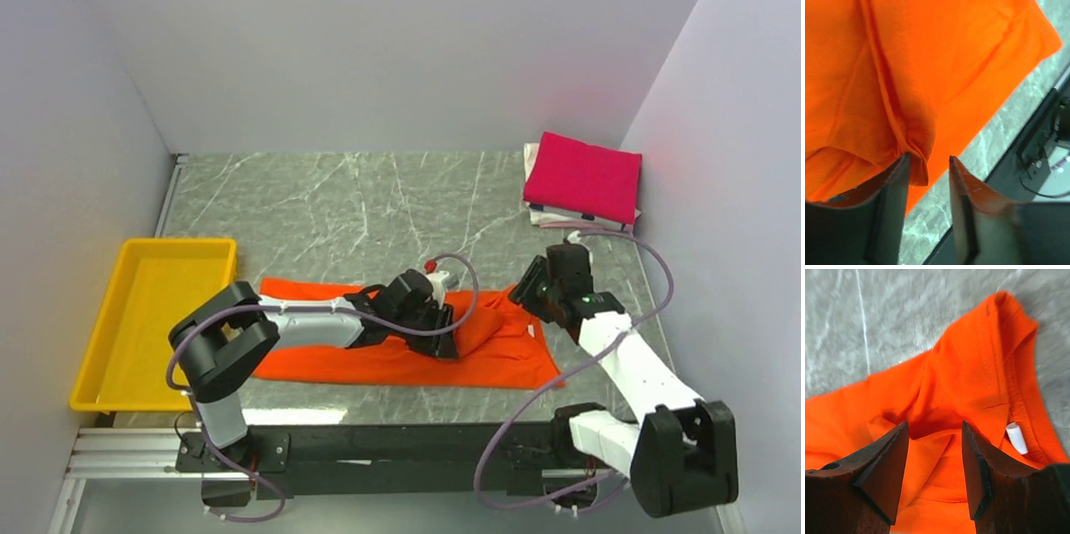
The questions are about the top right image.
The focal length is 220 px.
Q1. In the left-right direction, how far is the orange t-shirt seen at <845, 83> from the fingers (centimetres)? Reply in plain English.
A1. 5.1 centimeters left, roughly.

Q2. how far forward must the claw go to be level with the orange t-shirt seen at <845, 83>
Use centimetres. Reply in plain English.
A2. About 2.5 centimeters along the axis.

